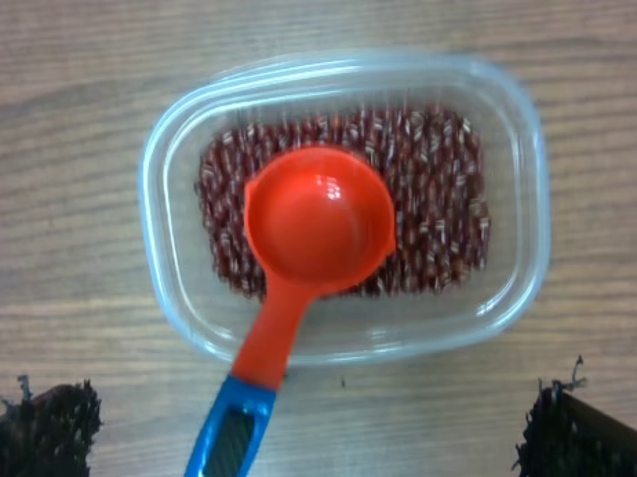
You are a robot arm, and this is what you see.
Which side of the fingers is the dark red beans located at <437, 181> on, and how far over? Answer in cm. right by 5.5 cm
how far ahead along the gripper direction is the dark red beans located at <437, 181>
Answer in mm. approx. 129 mm
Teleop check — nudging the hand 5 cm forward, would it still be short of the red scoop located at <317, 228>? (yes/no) yes
